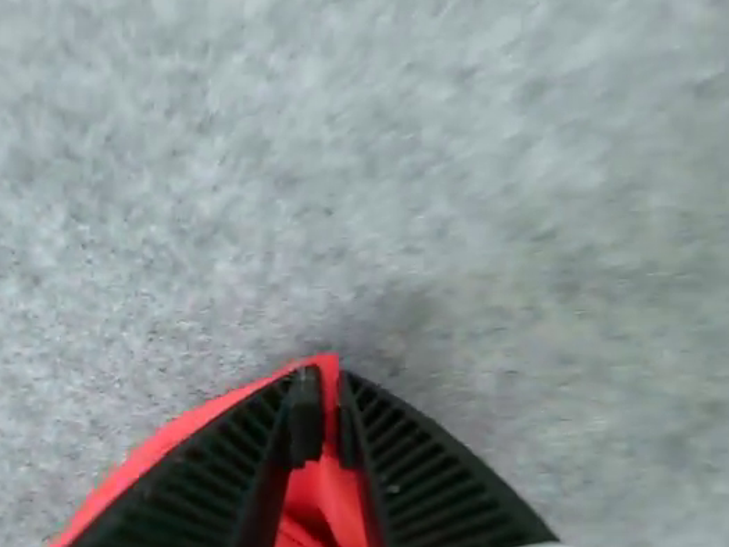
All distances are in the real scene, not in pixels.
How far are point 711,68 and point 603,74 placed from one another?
2.4 cm

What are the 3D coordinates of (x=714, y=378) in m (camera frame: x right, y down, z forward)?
(0.096, 0.029, 0.177)

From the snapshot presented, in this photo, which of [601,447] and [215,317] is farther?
[601,447]

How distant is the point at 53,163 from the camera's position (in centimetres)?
14.2

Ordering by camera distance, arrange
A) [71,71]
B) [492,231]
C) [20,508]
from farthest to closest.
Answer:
[20,508] > [492,231] > [71,71]

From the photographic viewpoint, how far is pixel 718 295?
16.7 centimetres

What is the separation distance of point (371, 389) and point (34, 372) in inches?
3.76

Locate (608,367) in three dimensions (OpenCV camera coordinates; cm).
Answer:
(6.6, 2.5, 17.4)

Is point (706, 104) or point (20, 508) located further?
point (20, 508)

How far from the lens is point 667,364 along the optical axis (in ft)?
0.57

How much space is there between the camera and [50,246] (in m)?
0.15

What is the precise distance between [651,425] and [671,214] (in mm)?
63

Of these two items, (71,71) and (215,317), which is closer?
(71,71)

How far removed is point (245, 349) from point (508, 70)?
3.67 inches

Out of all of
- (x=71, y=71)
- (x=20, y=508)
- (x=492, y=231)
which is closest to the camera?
(x=71, y=71)

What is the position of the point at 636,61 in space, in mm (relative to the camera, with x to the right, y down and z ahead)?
(60, -47, 142)

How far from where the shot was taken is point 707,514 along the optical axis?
19.7 cm

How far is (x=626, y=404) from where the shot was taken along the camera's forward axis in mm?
179

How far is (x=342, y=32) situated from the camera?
13.5 centimetres

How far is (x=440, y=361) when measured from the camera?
170mm

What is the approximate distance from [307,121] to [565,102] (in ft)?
0.19

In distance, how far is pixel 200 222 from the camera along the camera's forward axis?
150 mm

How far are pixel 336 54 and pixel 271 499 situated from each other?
0.298 feet
